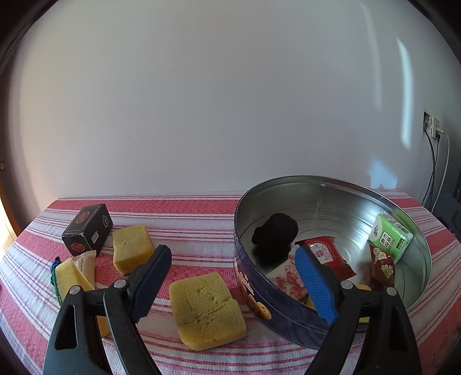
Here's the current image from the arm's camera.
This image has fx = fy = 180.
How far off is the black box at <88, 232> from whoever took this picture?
18.7 cm

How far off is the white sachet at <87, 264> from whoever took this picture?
16.0 cm

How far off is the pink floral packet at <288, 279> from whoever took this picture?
15.2 cm

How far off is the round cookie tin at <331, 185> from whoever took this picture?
28.8 cm

